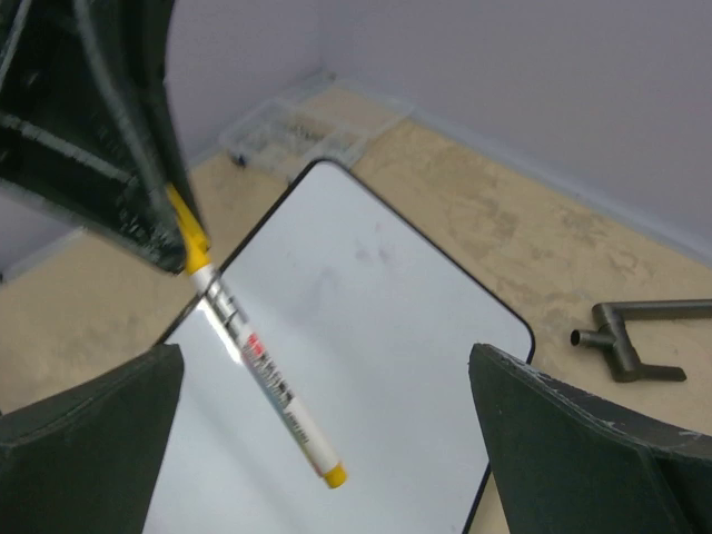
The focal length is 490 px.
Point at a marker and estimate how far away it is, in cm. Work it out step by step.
Position in the image: (317, 450)
Edge pixels: (178, 225), (335, 487)
Apparent size = √((335 - 178)² + (487 - 225)²) = 305 px
Physical size ≈ 11.8 cm
Distance from the camera = focal length × physical size / apparent size = 490 × 11.8 / 305 = 19.0 cm
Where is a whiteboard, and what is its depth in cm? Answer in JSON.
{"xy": [369, 314], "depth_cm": 43.2}
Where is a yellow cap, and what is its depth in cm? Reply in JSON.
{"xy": [337, 475], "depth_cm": 18.7}
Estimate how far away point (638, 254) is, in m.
0.607
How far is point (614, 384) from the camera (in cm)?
50.3
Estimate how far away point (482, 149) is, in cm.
75.2
